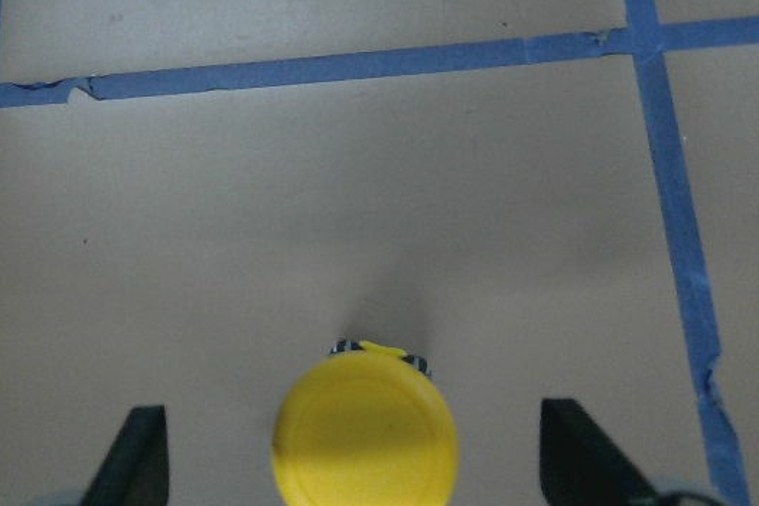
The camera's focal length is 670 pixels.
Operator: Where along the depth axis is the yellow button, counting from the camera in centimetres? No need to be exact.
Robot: Approx. 14 cm.
